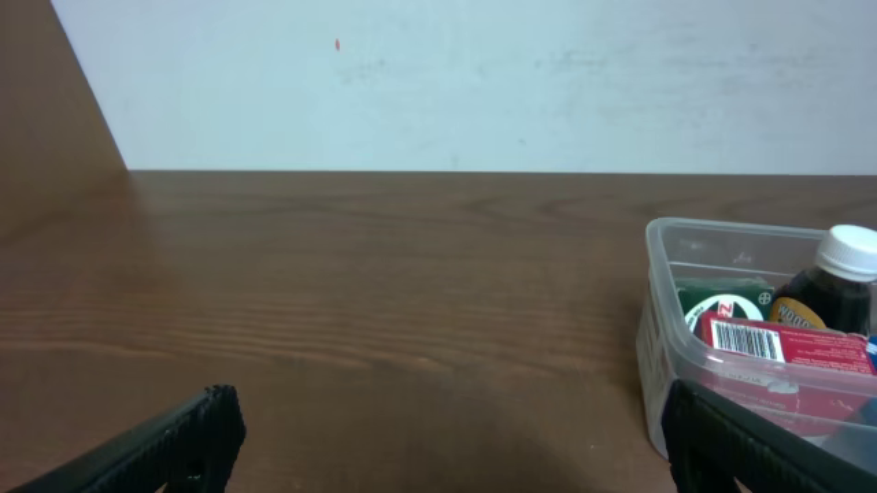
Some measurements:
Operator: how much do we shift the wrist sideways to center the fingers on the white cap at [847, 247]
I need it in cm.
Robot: right: 22.4 cm
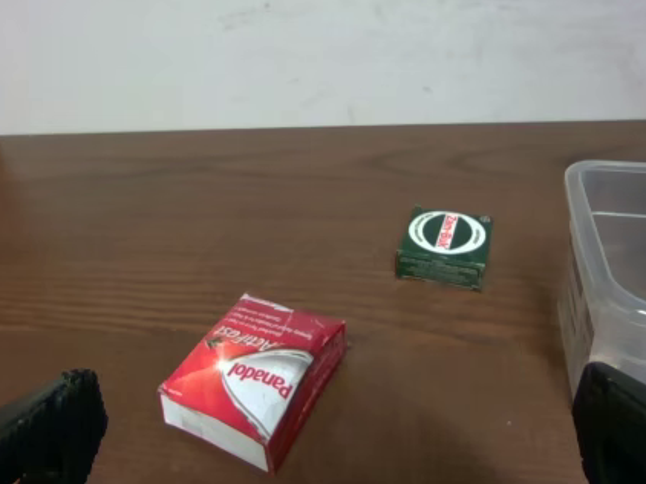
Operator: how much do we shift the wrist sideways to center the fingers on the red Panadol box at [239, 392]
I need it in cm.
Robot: left: 4.4 cm
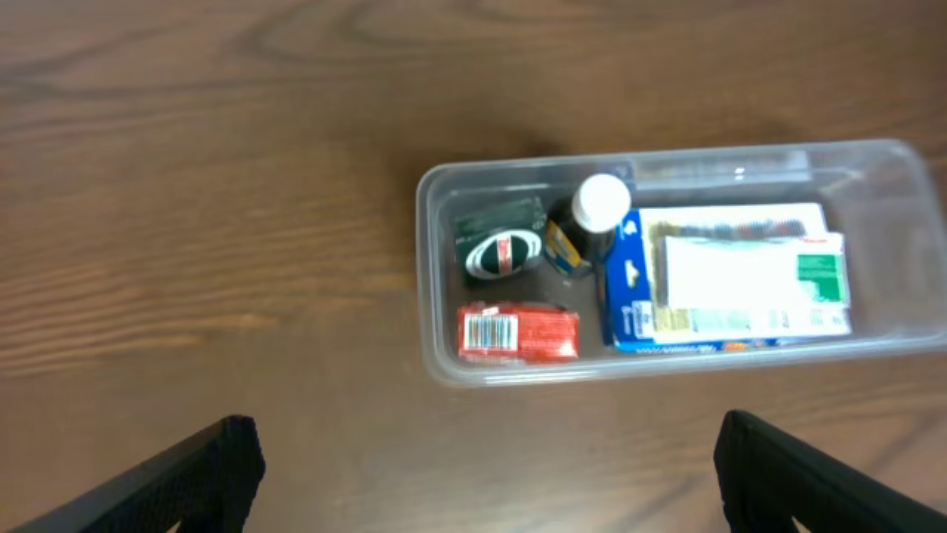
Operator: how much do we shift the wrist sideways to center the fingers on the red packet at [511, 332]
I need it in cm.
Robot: right: 2.0 cm
